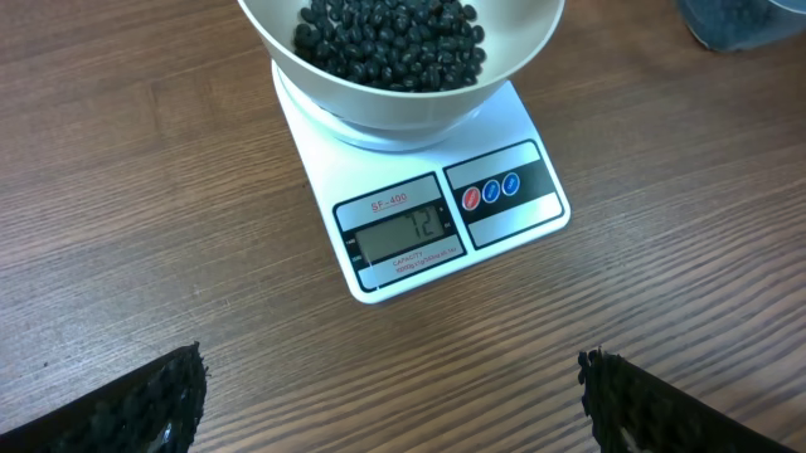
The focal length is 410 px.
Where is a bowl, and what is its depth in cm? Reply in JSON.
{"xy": [519, 20], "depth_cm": 23.6}
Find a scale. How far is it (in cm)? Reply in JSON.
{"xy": [430, 208], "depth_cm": 25.1}
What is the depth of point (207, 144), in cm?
26.6
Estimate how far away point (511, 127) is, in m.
0.270
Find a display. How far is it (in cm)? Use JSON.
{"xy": [412, 228], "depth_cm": 24.8}
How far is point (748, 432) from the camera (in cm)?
6.1
